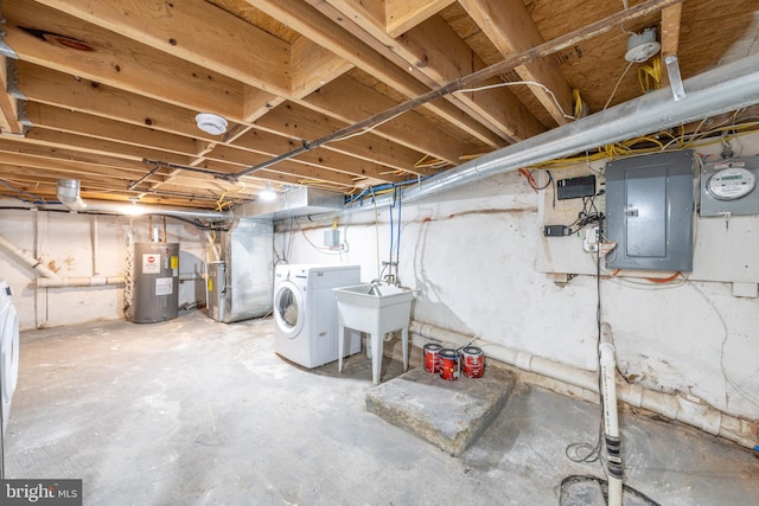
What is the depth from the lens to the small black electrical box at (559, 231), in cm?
226.4
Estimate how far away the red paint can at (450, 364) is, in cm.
240.6
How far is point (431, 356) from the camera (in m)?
2.53
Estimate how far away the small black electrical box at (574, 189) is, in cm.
217.8
